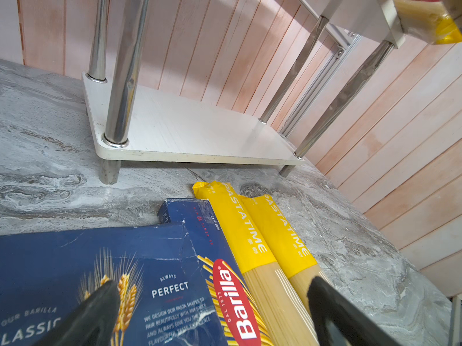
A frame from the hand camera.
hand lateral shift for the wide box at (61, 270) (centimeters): 9.6 left
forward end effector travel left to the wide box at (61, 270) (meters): 0.027
